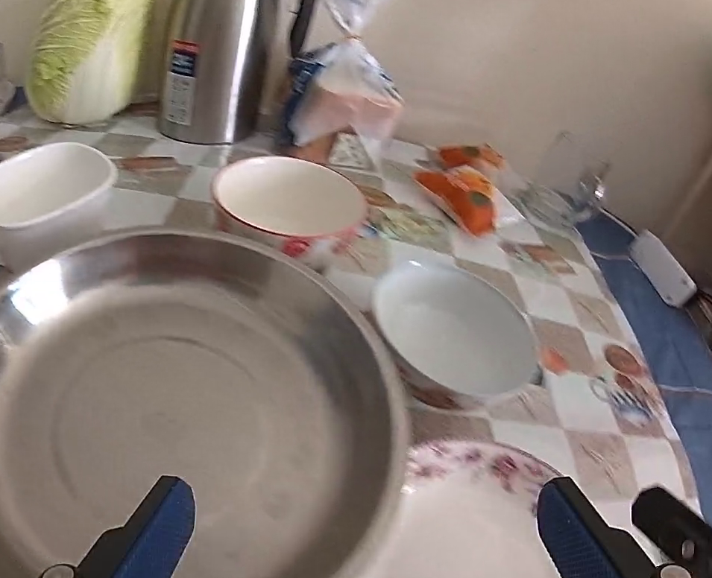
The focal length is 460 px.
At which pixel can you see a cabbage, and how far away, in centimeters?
(92, 41), 37.1 centimeters

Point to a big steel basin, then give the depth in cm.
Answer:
(155,418), 20.5 cm

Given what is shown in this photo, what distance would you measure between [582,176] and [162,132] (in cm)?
51.7

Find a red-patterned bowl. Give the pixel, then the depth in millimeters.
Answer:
(290,202), 373 millimeters

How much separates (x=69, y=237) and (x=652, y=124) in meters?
0.765

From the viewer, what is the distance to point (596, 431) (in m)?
0.314

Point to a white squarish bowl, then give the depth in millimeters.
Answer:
[45,195], 319 millimeters

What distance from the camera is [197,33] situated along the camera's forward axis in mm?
405

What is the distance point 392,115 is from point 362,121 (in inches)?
1.38

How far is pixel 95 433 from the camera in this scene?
188mm

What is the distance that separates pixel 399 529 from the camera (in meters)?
0.215

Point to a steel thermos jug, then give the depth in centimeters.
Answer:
[230,39], 41.8 centimeters

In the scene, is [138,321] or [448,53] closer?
[138,321]

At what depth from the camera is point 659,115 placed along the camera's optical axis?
0.570 metres

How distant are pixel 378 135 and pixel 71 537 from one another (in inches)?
17.89

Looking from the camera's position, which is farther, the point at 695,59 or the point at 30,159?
the point at 695,59

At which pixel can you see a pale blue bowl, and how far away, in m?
[453,328], 0.318 m

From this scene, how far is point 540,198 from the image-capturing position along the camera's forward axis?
0.579 metres

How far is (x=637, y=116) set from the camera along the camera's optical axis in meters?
0.579

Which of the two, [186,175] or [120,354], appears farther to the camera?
[186,175]

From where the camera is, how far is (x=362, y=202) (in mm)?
339

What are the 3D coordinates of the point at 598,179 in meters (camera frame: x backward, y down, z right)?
(-0.498, -0.145, 0.295)

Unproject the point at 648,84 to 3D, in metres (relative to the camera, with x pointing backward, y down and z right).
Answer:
(-0.544, -0.331, 0.435)
